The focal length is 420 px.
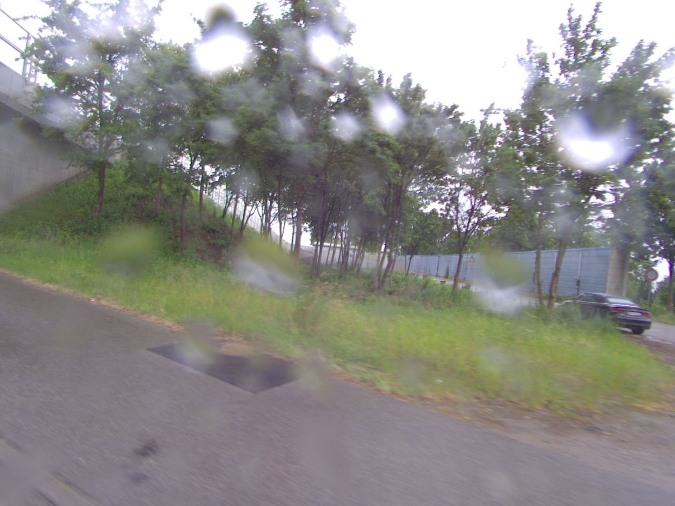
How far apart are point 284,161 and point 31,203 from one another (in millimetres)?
17159

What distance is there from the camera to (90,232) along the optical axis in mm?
19206

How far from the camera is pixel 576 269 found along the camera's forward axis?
114ft

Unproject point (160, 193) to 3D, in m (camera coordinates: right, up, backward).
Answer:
(-9.76, 3.12, -22.84)

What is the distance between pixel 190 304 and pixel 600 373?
7.24 metres

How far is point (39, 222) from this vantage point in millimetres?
18039

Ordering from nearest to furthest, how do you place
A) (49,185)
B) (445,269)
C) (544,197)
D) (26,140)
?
(544,197) < (26,140) < (49,185) < (445,269)

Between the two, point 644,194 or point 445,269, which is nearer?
point 644,194

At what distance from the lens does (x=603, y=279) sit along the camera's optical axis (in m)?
31.2

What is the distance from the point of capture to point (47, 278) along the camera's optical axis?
934 centimetres

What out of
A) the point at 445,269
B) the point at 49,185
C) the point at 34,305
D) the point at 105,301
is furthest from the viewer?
the point at 445,269

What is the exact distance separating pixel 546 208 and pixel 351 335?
7.89 metres

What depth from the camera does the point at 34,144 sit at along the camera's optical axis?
72.8 ft

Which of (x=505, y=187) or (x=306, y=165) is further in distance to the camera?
(x=505, y=187)

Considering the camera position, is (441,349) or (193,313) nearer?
(441,349)

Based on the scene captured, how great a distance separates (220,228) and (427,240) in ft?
80.6

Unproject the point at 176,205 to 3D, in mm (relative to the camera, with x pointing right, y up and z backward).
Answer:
(-10190, 2857, -26323)

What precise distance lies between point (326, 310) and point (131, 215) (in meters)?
17.9

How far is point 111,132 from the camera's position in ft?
54.8

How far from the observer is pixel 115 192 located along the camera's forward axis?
23218 millimetres

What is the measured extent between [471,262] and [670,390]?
57510 mm

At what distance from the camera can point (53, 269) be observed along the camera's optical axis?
35.5 feet

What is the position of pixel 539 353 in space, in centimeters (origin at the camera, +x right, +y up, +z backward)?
(315, -151, -650)
